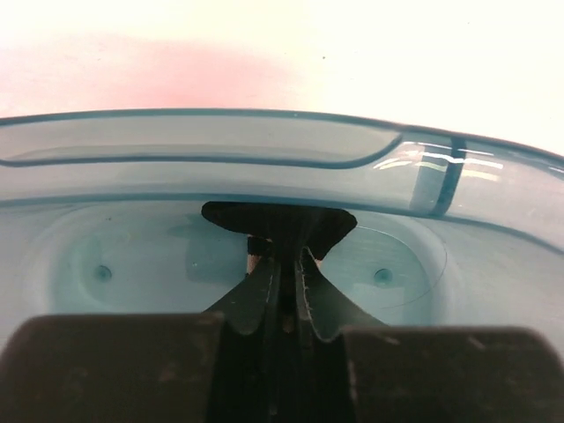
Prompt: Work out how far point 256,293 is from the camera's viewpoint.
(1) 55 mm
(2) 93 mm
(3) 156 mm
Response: (2)

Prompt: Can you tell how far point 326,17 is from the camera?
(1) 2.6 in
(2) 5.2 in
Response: (2)

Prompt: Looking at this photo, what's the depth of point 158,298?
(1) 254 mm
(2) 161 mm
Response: (2)

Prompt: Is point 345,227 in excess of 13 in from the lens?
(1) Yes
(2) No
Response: (2)

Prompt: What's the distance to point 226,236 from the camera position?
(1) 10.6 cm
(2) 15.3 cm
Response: (2)

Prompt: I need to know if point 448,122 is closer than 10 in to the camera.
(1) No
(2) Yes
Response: (2)

